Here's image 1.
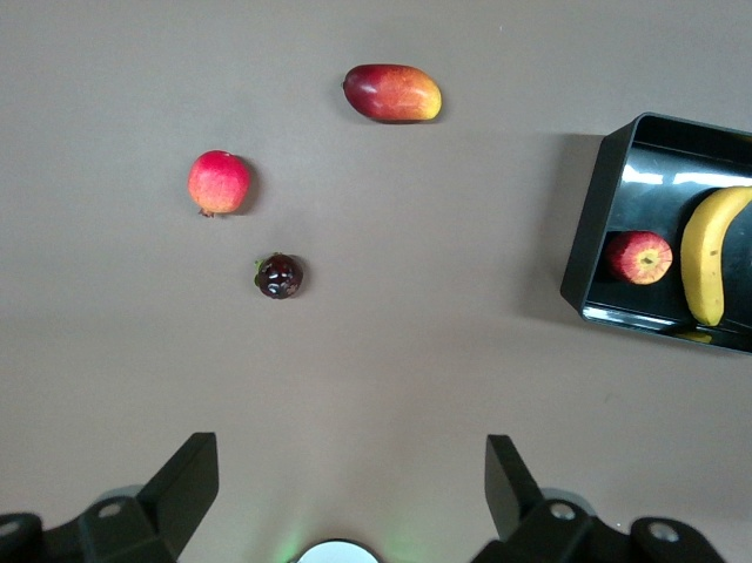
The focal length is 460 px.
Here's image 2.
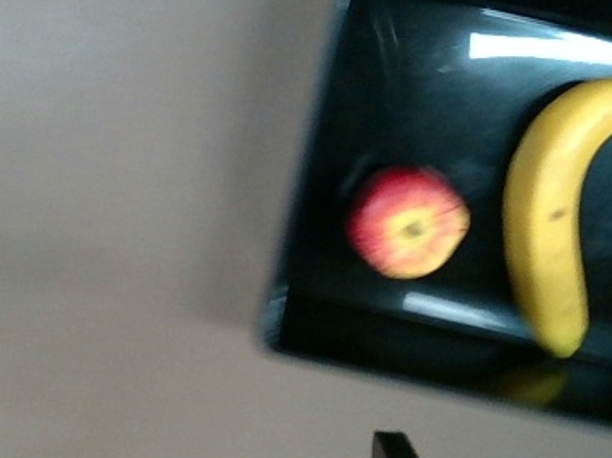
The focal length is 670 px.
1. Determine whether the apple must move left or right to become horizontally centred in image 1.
left
